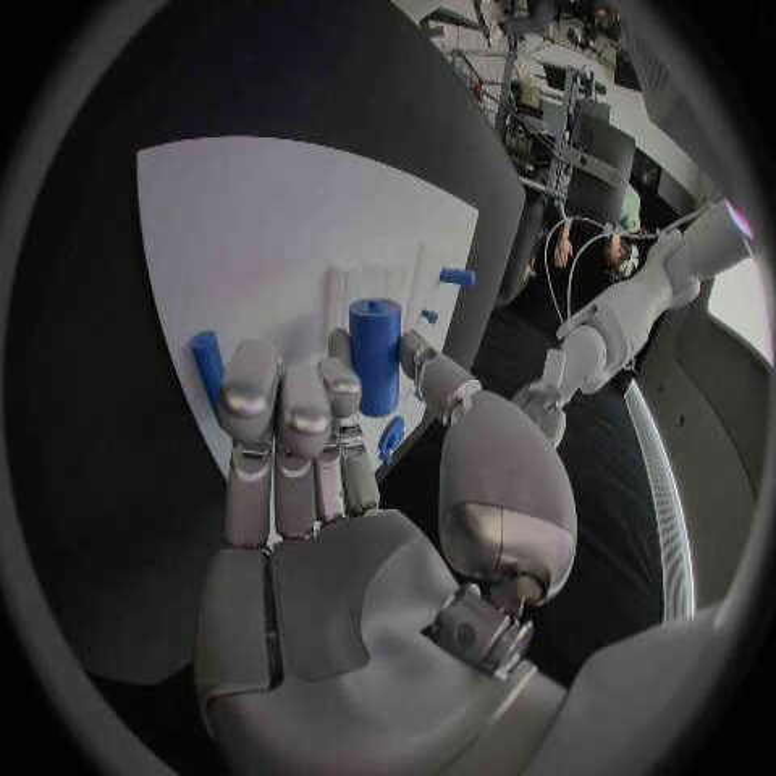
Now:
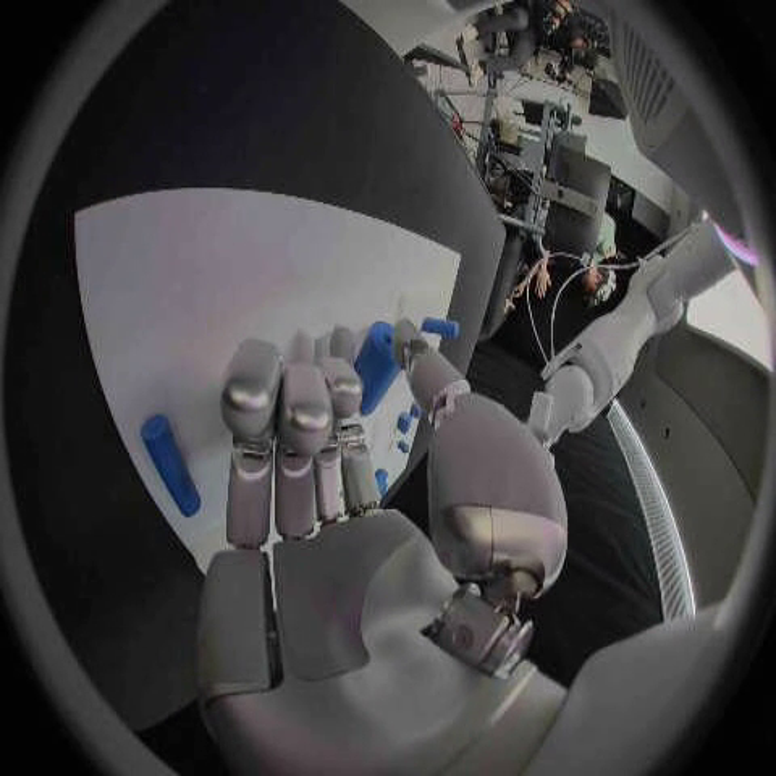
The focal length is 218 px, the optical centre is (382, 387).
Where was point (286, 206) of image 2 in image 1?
[318, 154]
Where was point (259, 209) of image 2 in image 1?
[293, 156]
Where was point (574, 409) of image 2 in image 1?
[587, 370]
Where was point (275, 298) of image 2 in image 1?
[307, 236]
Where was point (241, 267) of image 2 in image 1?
[277, 206]
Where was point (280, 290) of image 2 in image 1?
[311, 229]
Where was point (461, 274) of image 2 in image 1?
[479, 228]
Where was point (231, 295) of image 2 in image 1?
[268, 231]
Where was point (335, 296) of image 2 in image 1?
[360, 239]
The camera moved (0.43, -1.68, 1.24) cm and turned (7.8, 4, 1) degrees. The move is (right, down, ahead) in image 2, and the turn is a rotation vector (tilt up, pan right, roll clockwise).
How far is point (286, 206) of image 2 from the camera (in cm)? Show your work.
Match in image 1: (318, 154)
Lens distortion: too large to triangulate
Depth ≈ 9.2 cm
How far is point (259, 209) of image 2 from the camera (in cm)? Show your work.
Match in image 1: (293, 156)
Lens distortion: too large to triangulate
Depth ≈ 8.2 cm
